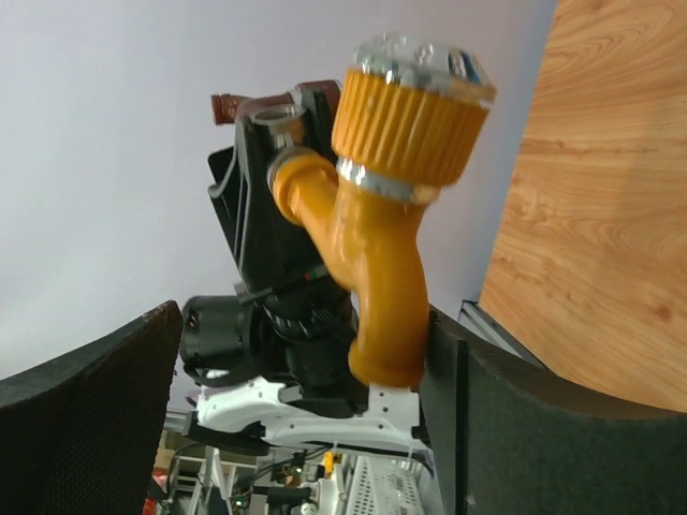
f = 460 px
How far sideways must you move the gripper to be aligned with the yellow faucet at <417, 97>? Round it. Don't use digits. Right: three centimetres.
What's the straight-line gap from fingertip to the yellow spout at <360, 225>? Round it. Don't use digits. Four centimetres.
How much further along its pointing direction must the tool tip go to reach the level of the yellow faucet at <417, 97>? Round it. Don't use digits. One centimetre.
